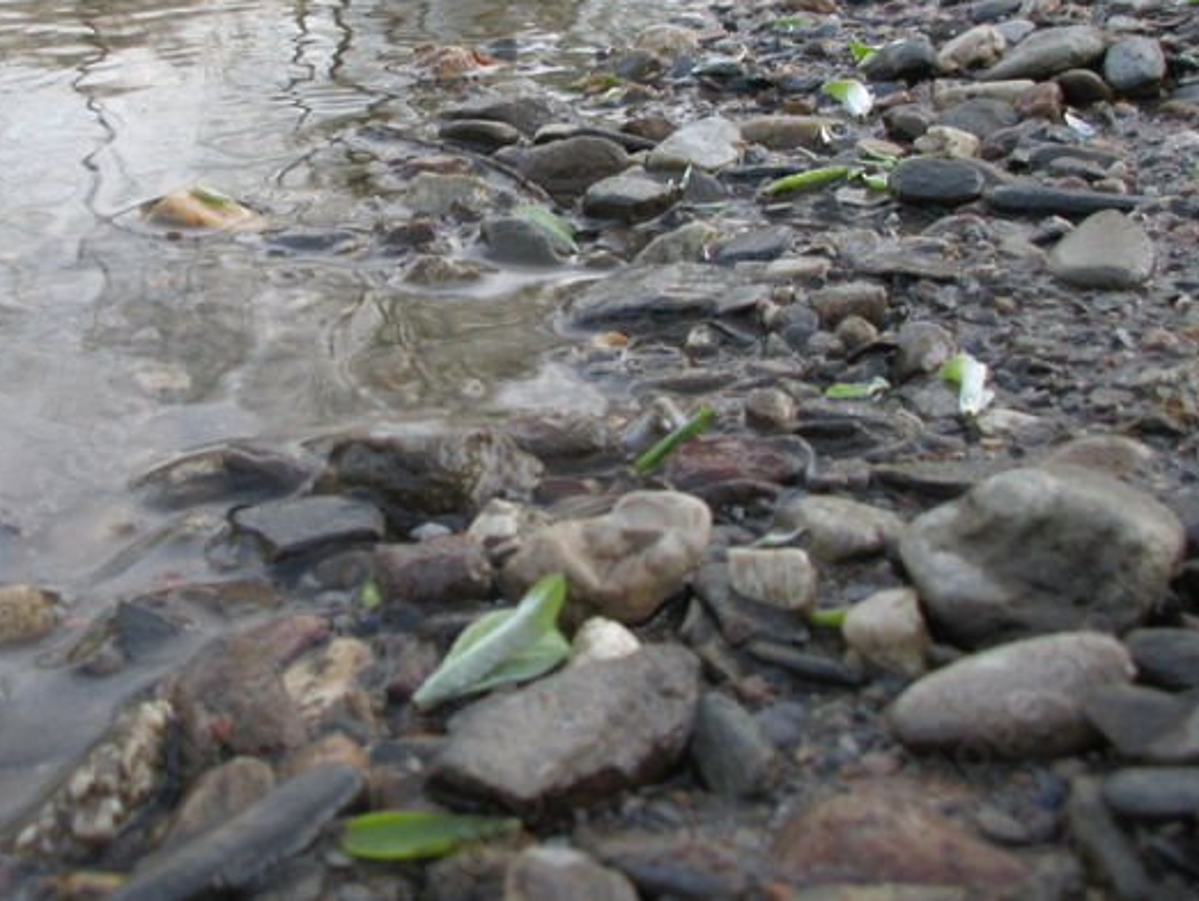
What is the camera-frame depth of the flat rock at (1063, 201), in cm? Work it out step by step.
Edge pixels: (982, 198), (1138, 205)
Actual size parallel to the image plane ≈ 7.8 cm
Size in the image = √((1138 − 982)² + (205 − 198)²) = 156 px
Focal length ≈ 1700 px
Distance from the camera = focal length × actual size / size in the image = 1700 × 7.8 / 156 = 85.0 cm
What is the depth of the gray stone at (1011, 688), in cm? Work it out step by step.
Edge pixels: (886, 711), (1134, 680)
Actual size parallel to the image plane ≈ 6.7 cm
Size in the image = √((1134 − 886)² + (711 − 680)²) = 250 px
Distance from the camera = focal length × actual size / size in the image = 1700 × 6.7 / 250 = 45.6 cm
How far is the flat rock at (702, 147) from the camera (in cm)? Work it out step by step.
Edge pixels: (651, 168), (740, 132)
Actual size parallel to the image plane ≈ 5.8 cm
Size in the image = √((740 − 651)² + (168 − 132)²) = 96 px
Distance from the camera = focal length × actual size / size in the image = 1700 × 5.8 / 96 = 102.7 cm
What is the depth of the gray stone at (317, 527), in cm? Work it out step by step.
Edge pixels: (242, 533), (374, 506)
Actual size parallel to the image plane ≈ 4.8 cm
Size in the image = √((374 − 242)² + (533 − 506)²) = 135 px
Distance from the camera = focal length × actual size / size in the image = 1700 × 4.8 / 135 = 60.4 cm
